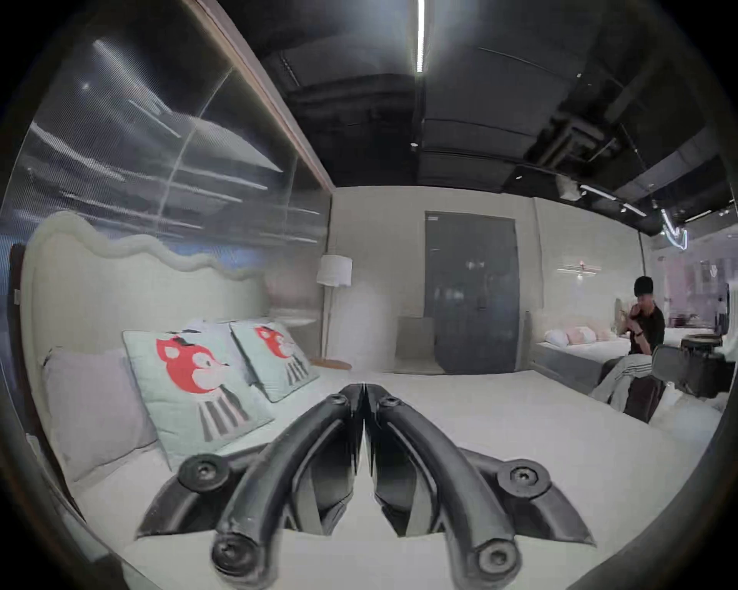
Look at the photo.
> How far would I have to move to get from pixel [453, 277] to pixel [361, 294] in a straight line, in meters? Tell me briefly.
1.28m or so.
> What's the camera depth reading for pixel [208, 294], in meters? Tell me briefly.
0.98m from the camera.
> Depth difference? pixel [361, 294] vs. pixel [298, 145]. I need it in meters. Tell me briefly.
Roughly 1.05m.
> How far would I have to move to get from pixel [384, 145] to pixel [208, 294] in a straight line, in meters? Tell me briefly.
Estimated: 3.46m.
> Camera-wise, pixel [369, 381] or pixel [384, 145], which is closer? Tell me briefly.
Pixel [369, 381], it seems.
> Camera-to-pixel [453, 277] range, in meters? Tell me briefly.
About 2.85m from the camera.
